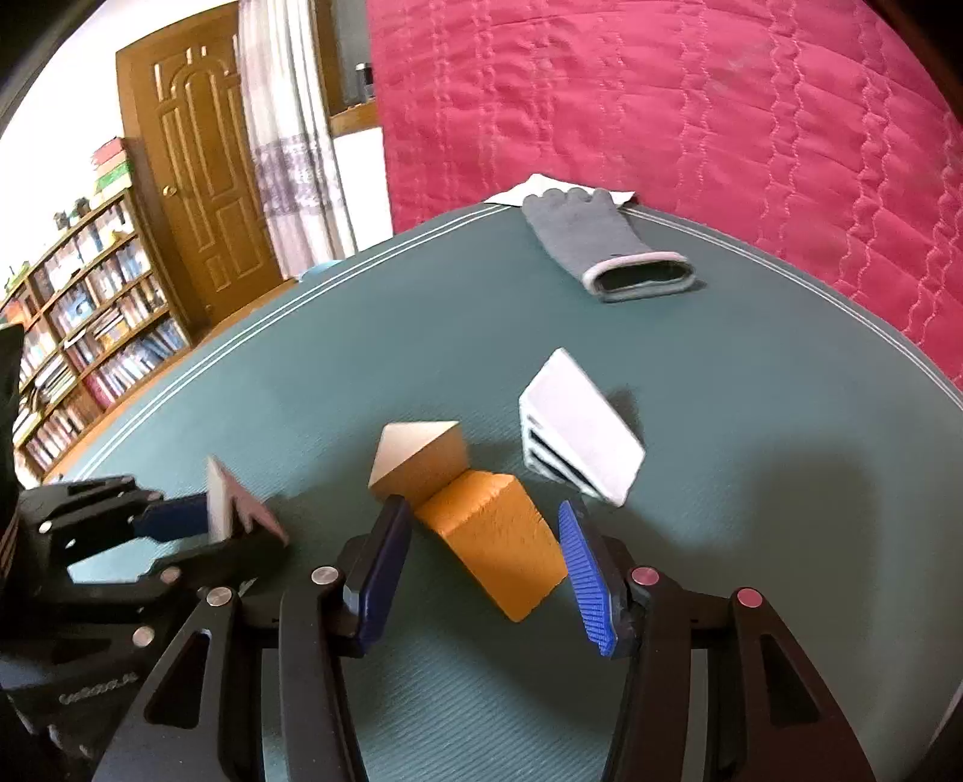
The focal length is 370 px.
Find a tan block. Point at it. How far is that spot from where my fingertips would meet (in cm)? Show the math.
Where the fingertips would meet: at (485, 510), depth ≈ 12.9 cm
Tan block: at (414, 461), depth ≈ 11.8 cm
Forward = object depth − fingertip depth = 11.8 − 12.9 = -1.1 cm
Right of the fingertips ≈ -2.3 cm
Down from the fingertips ≈ -1.9 cm
Distance = √(forward² + right² + down²) = √((-1.1)² + (-2.3)² + (-1.9)²) = 3.2 cm
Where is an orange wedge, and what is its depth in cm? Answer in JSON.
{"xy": [500, 553], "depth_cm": 10.8}
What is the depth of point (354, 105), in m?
1.121
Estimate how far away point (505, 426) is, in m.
0.166
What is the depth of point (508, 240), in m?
0.302
